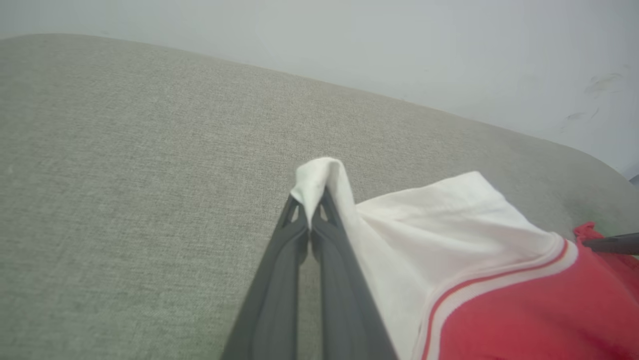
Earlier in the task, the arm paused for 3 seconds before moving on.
Say which is more distant from the camera: point column 353, row 291 or point column 237, row 183. Answer in JSON.
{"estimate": "point column 237, row 183"}

Figure out whether the pale wall at column 449, row 45 or point column 364, row 142 is nearer the camera. Answer in JSON.
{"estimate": "point column 364, row 142"}

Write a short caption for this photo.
Gripper pinching a red and white cloth

Tell me how far into the scene point column 308, row 29 sits, measured from the camera. [centimeters] Answer in JSON.
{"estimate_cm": 46.9}

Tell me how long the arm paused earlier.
3 seconds

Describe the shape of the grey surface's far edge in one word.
Curved

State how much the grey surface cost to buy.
I can't tell its price from the photo.

What distance separates the pale wall at column 449, row 45 from point column 353, row 291 in centimeters? Answer in JSON.
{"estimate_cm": 58.4}

